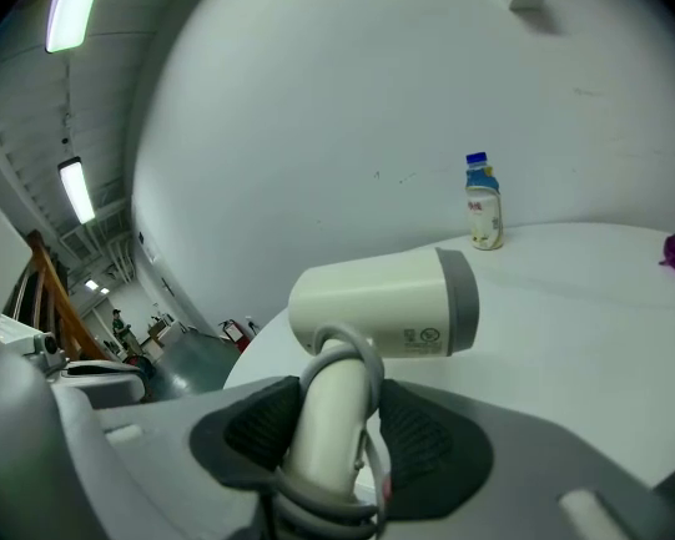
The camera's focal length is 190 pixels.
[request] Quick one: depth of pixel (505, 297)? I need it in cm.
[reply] about 22.6 cm
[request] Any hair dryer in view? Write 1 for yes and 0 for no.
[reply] 1
